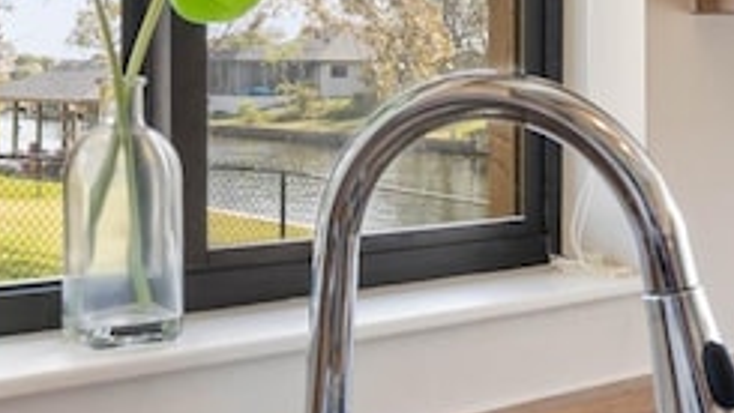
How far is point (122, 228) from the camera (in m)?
0.843
